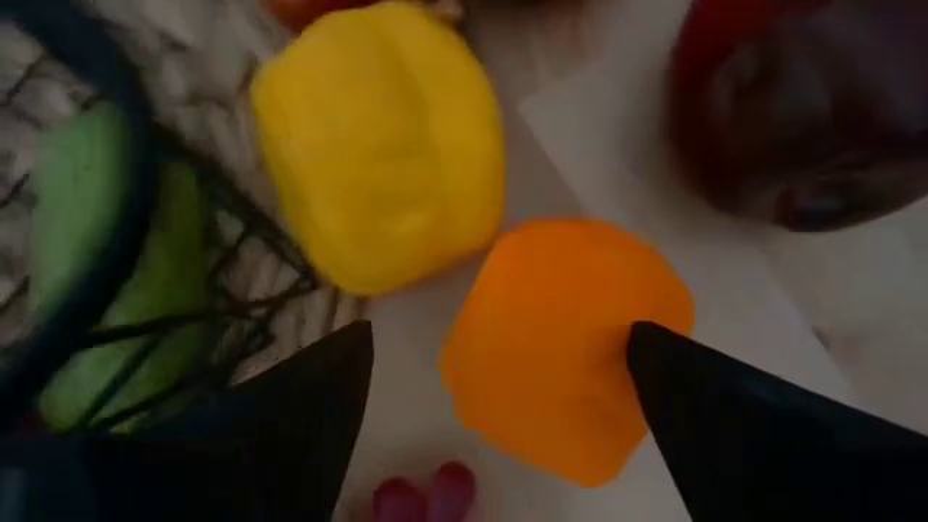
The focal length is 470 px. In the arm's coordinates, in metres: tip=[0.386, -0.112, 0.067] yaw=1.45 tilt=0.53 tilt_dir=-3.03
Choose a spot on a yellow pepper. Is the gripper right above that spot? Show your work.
Yellow pepper: at (386, 138)
Where the gripper would land: (512, 347)
Offset right in the image ≈ -0.031 m
Offset up in the image ≈ 0.053 m
Image right, in the arm's axes = (cos(yaw), sin(yaw)) = (cos(1.45), sin(1.45)) = (0.121, 0.993)
Image up, in the arm's axes = (-sin(yaw), cos(yaw)) = (-0.993, 0.121)
Move = offset right × image right + offset up × image up = -0.031 × (0.121, 0.993) + 0.053 × (-0.993, 0.121) = (-0.056, -0.024) m
Goal = tip + move = (0.386, -0.112) + (-0.056, -0.024) = (0.330, -0.136) m
Length of the move = √((-0.056)² + (-0.024)²) = 0.061 m
Lined up (within 0.02 m)? 0.061 ≥ 0.02, so no
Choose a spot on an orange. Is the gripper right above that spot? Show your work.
Orange: at (564, 348)
Where the gripper would land: (512, 347)
Offset right in the image ≈ 0.013 m
Offset up in the image ≈ 0.000 m
Image right, in the arm's axes = (cos(yaw), sin(yaw)) = (cos(1.45), sin(1.45)) = (0.121, 0.993)
Image up, in the arm's axes = (-sin(yaw), cos(yaw)) = (-0.993, 0.121)
Move = offset right × image right + offset up × image up = 0.013 × (0.121, 0.993) + 0.000 × (-0.993, 0.121) = (0.002, 0.013) m
Goal = tip + move = (0.386, -0.112) + (0.002, 0.013) = (0.388, -0.099) m
Length of the move = √(0.002² + 0.013²) = 0.013 m
Lined up (within 0.02 m)? 0.013 < 0.02, so yes
